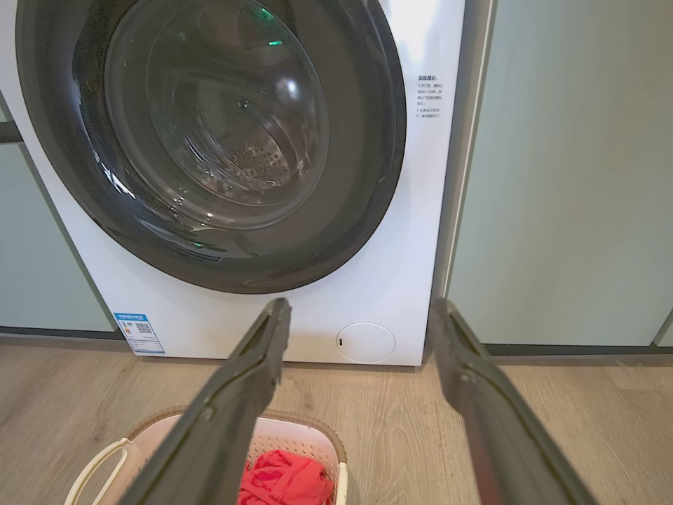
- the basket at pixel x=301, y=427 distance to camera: 18.1 inches
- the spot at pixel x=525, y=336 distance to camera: 24.9 inches
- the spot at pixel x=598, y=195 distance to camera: 18.9 inches
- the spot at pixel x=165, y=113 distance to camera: 19.1 inches
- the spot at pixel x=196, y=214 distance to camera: 21.4 inches
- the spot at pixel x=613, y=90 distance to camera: 16.2 inches
